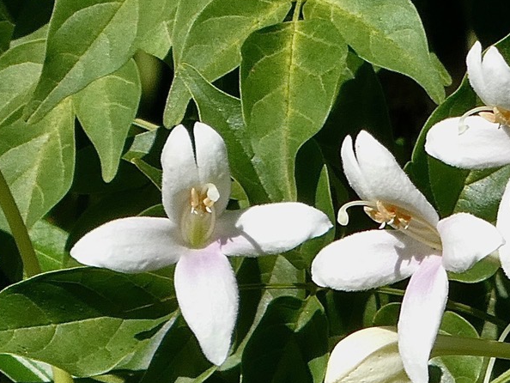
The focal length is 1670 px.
Operator: Grasp planning: width of the white flower @ (199, 237)?
A) 0.037 metres
B) 0.065 metres
C) 0.204 metres
D) 0.115 metres
Robot: A
Operator: Could you work out the distance between the green leaf @ (68, 321) and the pink-tinged petal @ (421, 318)?
A) 0.059 metres
B) 0.021 metres
C) 0.013 metres
D) 0.035 metres
Robot: A
Operator: Depth of the drooping leaf @ (117, 1) from the viewer?
A) 0.291 metres
B) 0.567 metres
Robot: A
